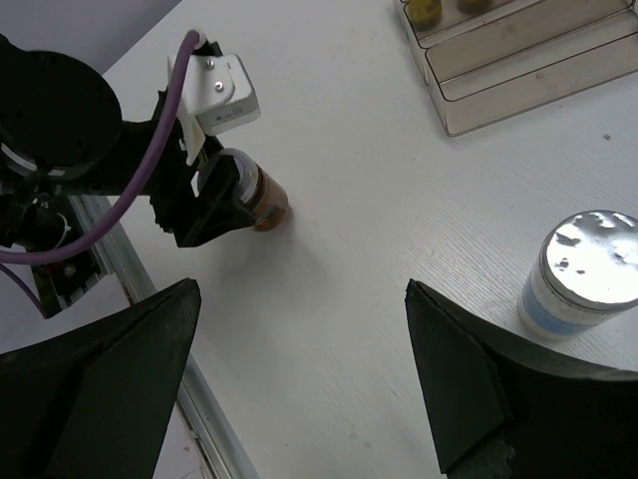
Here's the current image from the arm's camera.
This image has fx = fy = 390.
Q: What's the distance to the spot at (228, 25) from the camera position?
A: I'd say 65.1 cm.
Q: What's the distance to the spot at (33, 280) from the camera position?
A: I'd say 58.9 cm.
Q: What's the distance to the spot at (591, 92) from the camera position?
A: I'd say 40.4 cm.
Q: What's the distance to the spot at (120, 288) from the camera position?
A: I'd say 52.4 cm.
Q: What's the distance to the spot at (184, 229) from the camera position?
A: I'd say 33.2 cm.
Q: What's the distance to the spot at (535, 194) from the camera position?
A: I'd say 38.8 cm.
